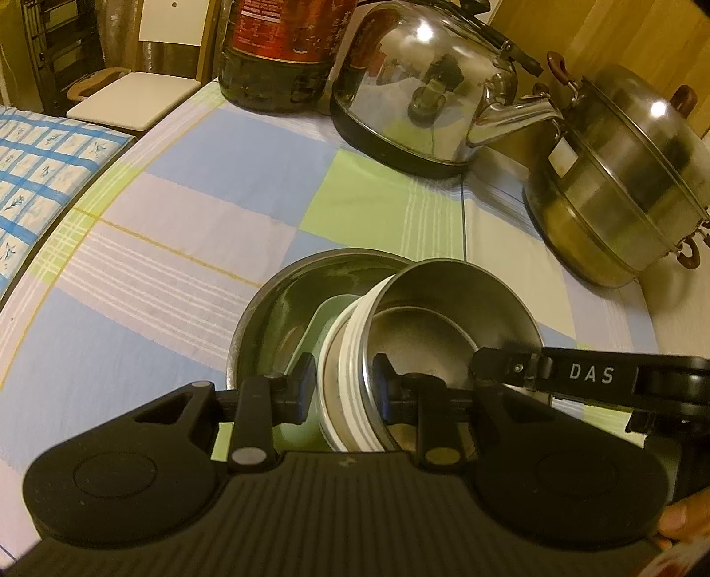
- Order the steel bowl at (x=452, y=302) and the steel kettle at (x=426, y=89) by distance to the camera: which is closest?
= steel bowl
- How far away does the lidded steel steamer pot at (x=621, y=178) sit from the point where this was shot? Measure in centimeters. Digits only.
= 28.8
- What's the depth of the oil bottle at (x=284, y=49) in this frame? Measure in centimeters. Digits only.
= 31.7
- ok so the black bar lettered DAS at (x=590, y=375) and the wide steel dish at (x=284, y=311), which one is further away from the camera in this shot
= wide steel dish
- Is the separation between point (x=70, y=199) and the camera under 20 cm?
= no
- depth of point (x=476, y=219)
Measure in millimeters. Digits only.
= 393
